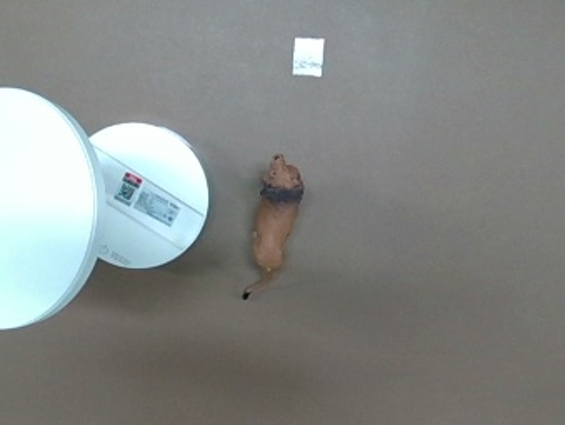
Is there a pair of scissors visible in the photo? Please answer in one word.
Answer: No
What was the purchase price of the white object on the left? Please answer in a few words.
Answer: The photo cannot tell.
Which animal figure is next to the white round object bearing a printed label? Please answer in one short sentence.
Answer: A lion figure is next to the white round object.
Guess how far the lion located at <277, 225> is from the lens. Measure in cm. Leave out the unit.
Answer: 52.0
